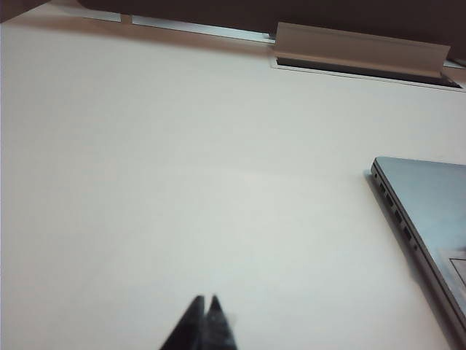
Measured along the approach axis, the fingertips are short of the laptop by 212 millimetres.
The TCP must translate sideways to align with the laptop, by 186 millimetres right.
